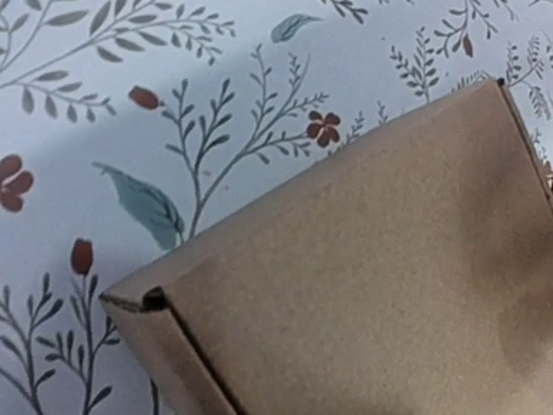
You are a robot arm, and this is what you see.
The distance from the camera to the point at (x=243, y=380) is 7.8 cm.
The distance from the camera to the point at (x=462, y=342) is 10.3 cm.
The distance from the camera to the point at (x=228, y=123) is 15.0 cm.
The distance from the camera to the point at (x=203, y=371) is 7.6 cm.
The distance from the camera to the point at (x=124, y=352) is 12.6 cm.
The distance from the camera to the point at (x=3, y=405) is 10.8 cm.
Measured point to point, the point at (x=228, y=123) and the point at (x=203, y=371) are 9.2 cm apart.
